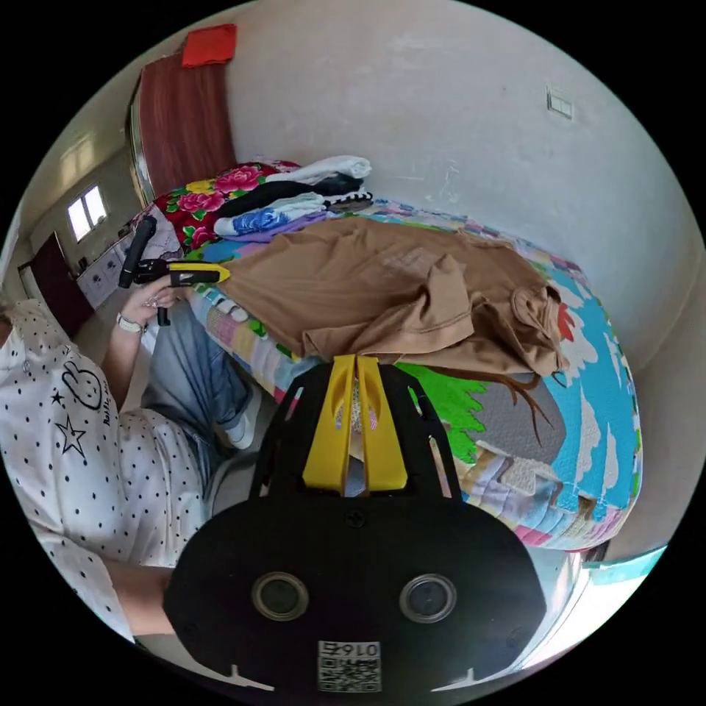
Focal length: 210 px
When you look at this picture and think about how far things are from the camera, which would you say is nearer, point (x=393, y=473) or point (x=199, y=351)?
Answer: point (x=393, y=473)
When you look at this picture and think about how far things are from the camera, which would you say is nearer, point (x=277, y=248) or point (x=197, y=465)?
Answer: point (x=197, y=465)
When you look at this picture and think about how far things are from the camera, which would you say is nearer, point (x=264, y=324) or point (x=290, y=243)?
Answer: point (x=264, y=324)
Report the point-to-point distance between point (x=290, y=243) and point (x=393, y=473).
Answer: 0.666 meters
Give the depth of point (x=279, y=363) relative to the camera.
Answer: 0.322 meters
